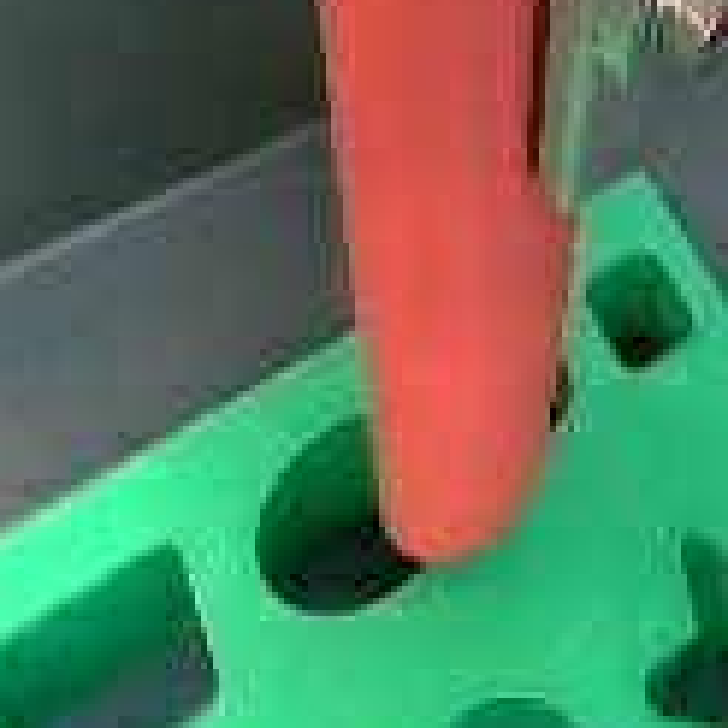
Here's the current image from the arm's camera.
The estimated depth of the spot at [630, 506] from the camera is 9.5 inches.
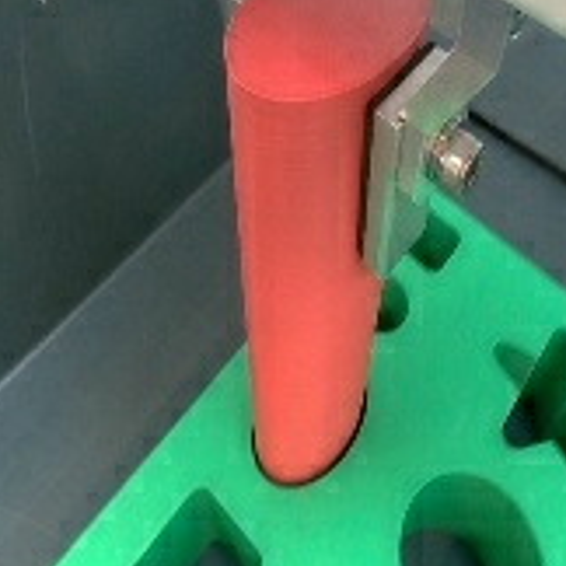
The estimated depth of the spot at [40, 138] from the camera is 10.1 inches.
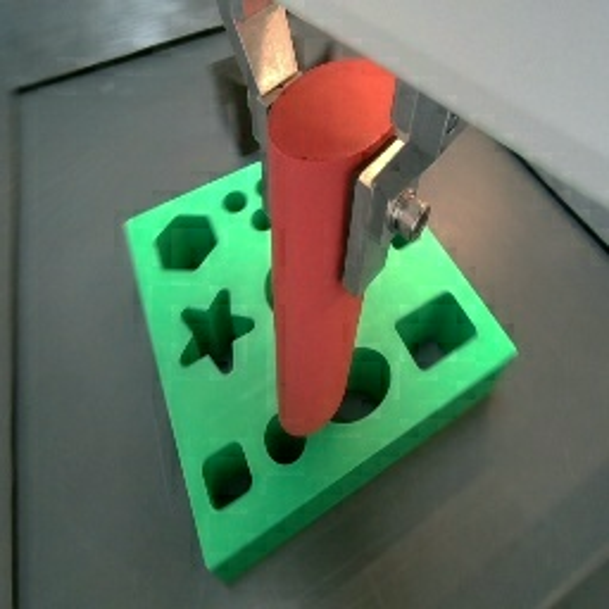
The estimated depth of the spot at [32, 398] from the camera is 12.0 inches.
